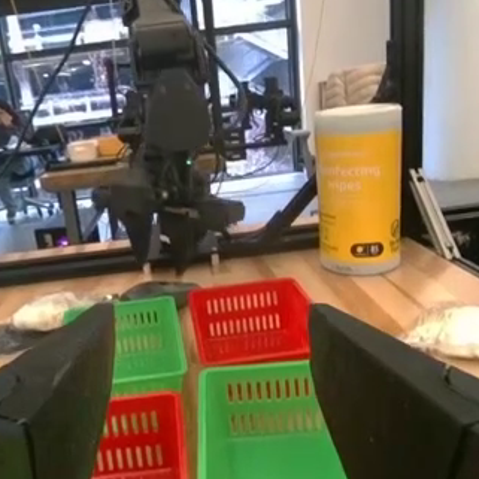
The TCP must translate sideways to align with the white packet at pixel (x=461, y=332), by 26.2 centimetres right.
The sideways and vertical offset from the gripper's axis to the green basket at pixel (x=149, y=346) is 3.7 centimetres left and 22.0 centimetres down.
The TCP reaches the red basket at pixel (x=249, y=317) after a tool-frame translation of 7.0 centimetres right, 20.1 centimetres down and 36.9 centimetres forward.
